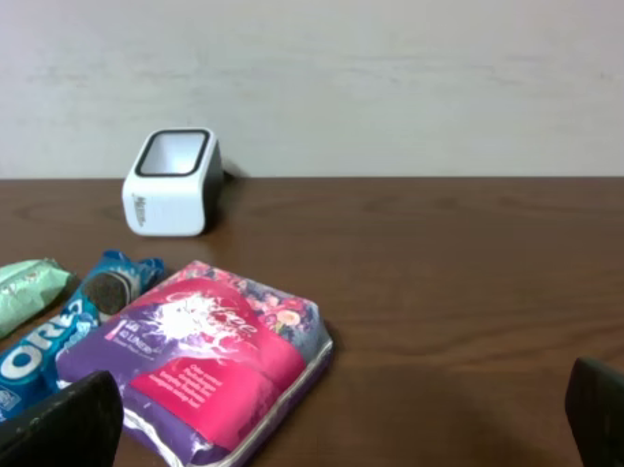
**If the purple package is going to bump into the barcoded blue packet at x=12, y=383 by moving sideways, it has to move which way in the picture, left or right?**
Left

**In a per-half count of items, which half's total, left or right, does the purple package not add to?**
Right

